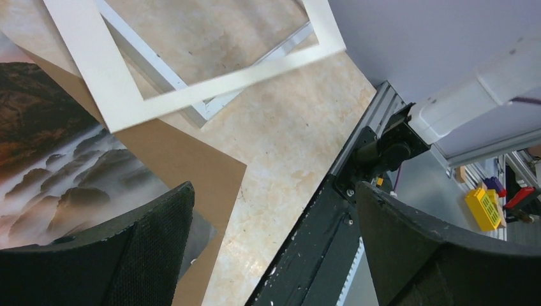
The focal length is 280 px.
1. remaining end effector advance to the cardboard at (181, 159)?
approx. 14.4 cm
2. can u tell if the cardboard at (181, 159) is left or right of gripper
left
